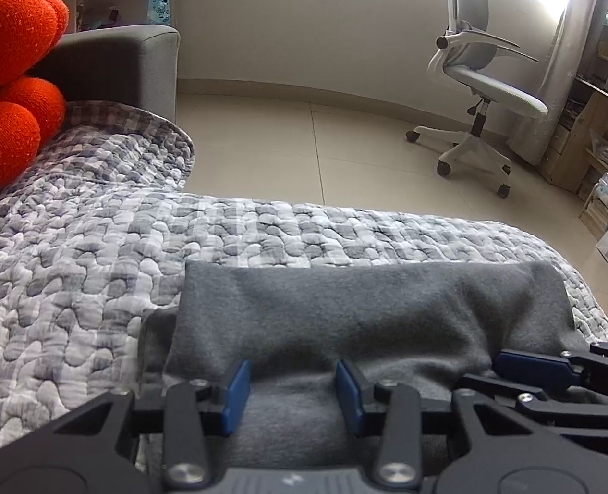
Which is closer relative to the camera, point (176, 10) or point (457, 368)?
point (457, 368)

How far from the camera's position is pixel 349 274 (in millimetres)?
200

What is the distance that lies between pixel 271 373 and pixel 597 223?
6.535ft

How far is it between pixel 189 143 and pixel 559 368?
532 mm

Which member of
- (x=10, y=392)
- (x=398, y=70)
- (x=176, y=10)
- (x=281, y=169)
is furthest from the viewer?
(x=398, y=70)

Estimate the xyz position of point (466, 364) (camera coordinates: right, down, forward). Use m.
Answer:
(0.090, 0.063, 0.176)

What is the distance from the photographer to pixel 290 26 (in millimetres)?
1668

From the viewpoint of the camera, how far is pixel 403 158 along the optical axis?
153.2 centimetres

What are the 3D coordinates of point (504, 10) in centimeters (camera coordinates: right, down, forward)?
(112.4, -136.9, 146.5)

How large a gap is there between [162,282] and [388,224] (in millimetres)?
209

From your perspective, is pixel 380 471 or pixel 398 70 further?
pixel 398 70

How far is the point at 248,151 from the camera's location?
4.411 feet

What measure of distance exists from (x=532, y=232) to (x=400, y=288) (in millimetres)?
1399

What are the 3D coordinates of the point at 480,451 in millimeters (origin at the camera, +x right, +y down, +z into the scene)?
(36, 40, 58)

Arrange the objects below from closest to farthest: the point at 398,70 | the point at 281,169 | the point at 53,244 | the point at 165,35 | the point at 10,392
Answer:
1. the point at 10,392
2. the point at 53,244
3. the point at 165,35
4. the point at 281,169
5. the point at 398,70

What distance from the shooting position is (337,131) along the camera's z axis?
1.633 m

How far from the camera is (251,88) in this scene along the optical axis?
1.861 meters

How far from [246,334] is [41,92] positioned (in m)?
0.422

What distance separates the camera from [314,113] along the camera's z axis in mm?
1796

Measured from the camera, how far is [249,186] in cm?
115.3

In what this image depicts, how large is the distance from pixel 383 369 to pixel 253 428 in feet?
0.232

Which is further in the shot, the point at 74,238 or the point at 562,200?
the point at 562,200

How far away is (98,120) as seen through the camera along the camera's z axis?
45.1 centimetres
